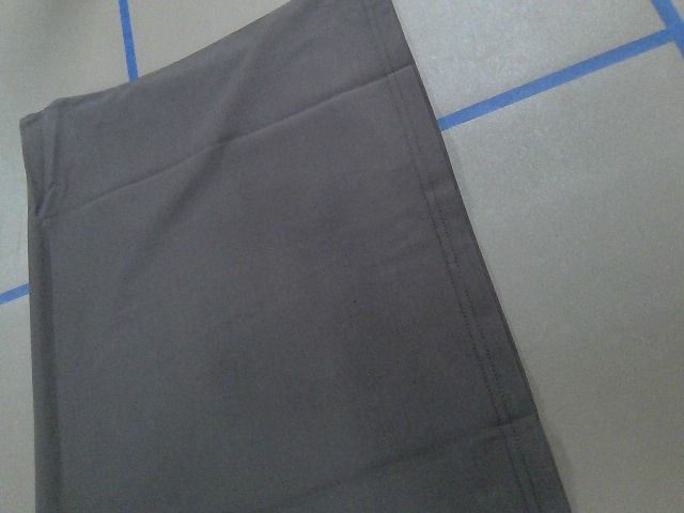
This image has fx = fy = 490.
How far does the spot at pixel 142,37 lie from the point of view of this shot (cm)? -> About 46 cm.
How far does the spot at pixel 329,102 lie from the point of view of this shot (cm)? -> About 38 cm.
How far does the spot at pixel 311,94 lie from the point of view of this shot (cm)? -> About 39 cm.
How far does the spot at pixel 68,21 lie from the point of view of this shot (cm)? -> About 50 cm.
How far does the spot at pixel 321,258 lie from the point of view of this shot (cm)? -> About 35 cm.
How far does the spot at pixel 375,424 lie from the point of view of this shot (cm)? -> About 31 cm.
